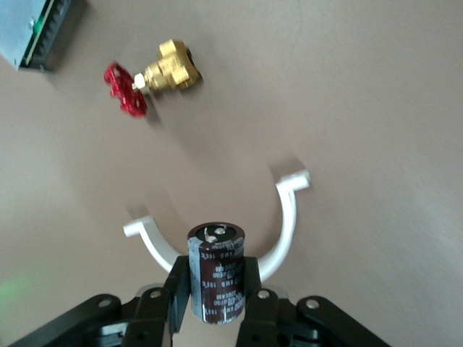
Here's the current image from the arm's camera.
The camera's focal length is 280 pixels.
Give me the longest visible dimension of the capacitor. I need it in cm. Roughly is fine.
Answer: 5
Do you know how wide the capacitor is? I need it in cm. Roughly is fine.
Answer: 3
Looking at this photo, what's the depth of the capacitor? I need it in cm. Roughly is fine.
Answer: 14
